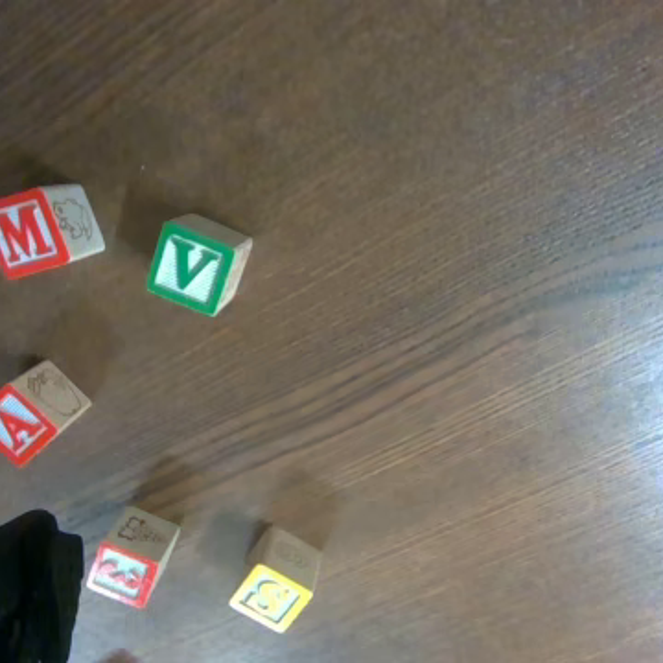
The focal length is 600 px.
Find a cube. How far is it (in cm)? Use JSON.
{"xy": [199, 264], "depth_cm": 23.4}
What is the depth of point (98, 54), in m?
0.241
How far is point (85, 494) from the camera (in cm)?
30.6
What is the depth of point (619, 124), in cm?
23.6
